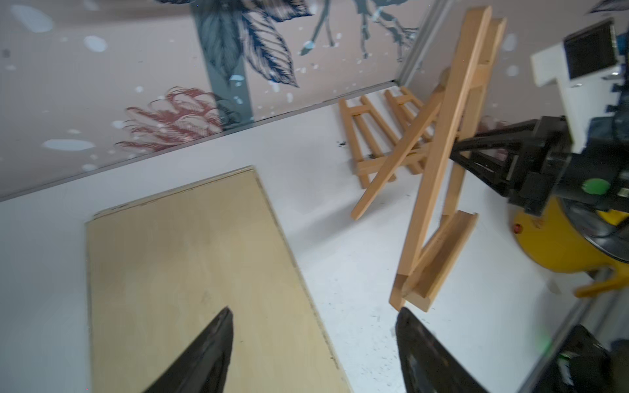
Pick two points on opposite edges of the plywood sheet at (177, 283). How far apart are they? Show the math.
Real size ≈ 32.4 cm
Endpoints: (90, 286), (301, 280)
Size in the image = √((301 − 90)² + (286 − 280)²) = 211 px
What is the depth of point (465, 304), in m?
0.434
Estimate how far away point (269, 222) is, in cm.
43.0
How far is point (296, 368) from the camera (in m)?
0.328
